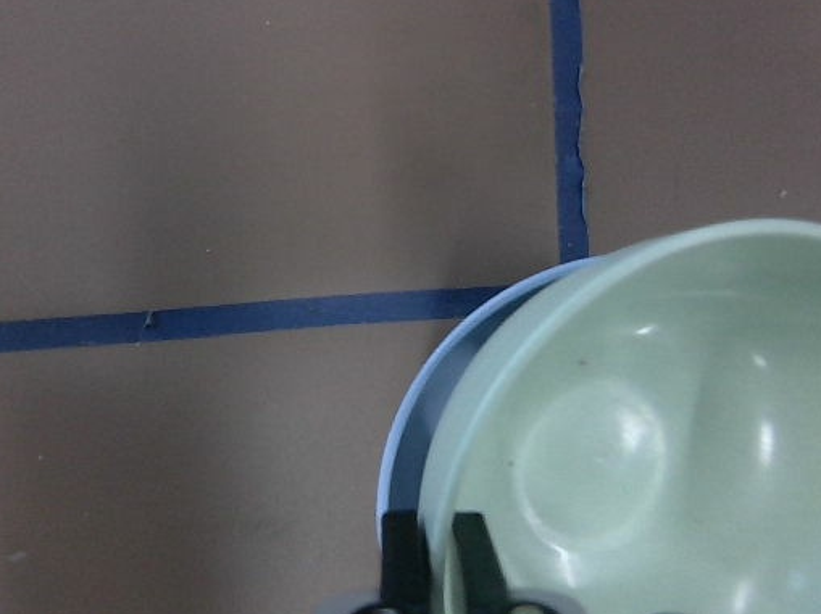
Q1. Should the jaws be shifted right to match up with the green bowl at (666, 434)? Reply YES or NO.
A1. YES

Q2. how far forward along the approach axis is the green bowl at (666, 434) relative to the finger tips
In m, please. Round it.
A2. 0.03 m

